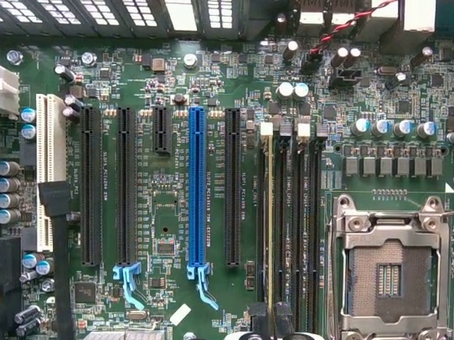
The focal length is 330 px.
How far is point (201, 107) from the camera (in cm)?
18.7
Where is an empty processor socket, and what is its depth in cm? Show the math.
Pixel: (393, 276)
Edges: (328, 274), (448, 276)
Span in the image = √((448 − 328)² + (276 − 274)²) = 120 px
Real span ≈ 7.7 cm
Depth = focal length × real span / span in the image = 330 × 7.7 / 120 = 21.2 cm
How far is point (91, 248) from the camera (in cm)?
18.7
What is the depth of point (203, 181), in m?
0.19
